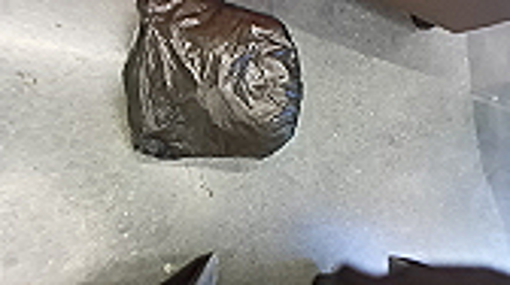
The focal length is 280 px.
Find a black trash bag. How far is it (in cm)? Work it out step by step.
Pixel: (214, 74)
Edges: (125, 78), (299, 78)
Size in pixels = 299 - 125 = 174 px
Actual size ~ 28.9 cm
Depth = focal length * actual size / size in pixels = 280 * 28.9 / 174 = 46.5 cm
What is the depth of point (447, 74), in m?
1.181
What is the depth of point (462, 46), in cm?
124.5
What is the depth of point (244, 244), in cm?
67.8
